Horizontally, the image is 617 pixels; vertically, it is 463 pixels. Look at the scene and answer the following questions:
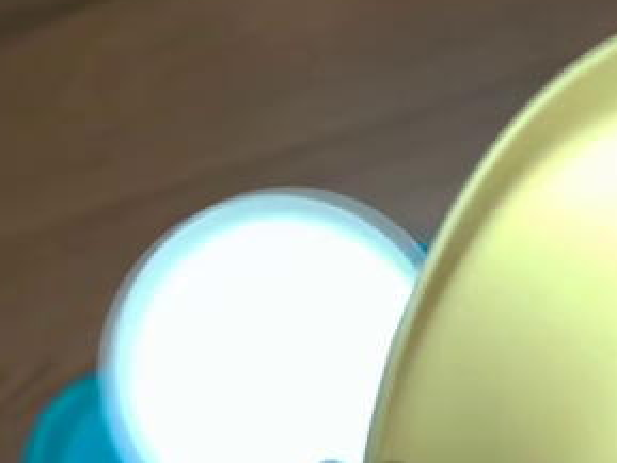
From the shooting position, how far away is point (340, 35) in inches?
18.48

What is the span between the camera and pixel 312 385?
0.381 m

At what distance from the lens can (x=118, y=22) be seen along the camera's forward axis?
51.6 centimetres

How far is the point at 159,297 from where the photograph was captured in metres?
0.392

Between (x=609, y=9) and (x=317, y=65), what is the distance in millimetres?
191

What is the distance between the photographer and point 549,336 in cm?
10.9

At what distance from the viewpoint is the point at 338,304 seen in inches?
15.00

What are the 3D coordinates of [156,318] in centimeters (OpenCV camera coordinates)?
(-8.3, 4.9, 39.3)

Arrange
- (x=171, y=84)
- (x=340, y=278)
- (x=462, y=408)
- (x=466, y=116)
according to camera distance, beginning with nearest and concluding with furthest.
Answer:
(x=462, y=408) < (x=340, y=278) < (x=466, y=116) < (x=171, y=84)

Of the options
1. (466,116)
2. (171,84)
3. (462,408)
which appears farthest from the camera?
(171,84)

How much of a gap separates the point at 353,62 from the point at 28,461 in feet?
1.029

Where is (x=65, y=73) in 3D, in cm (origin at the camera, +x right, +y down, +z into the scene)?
(-17.2, -11.2, 51.1)

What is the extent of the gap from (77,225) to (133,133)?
0.235 ft

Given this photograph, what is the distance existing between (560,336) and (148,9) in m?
0.467

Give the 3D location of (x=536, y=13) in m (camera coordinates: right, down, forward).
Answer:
(0.148, -0.140, 0.441)

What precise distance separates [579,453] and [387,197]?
1.040 ft

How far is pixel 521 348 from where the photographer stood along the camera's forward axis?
108 mm

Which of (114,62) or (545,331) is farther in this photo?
(114,62)

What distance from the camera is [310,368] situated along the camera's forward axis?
0.383m

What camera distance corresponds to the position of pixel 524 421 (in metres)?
0.107

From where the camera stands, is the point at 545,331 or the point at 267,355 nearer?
the point at 545,331

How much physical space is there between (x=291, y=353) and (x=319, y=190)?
0.105 metres

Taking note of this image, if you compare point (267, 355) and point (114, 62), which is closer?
point (267, 355)
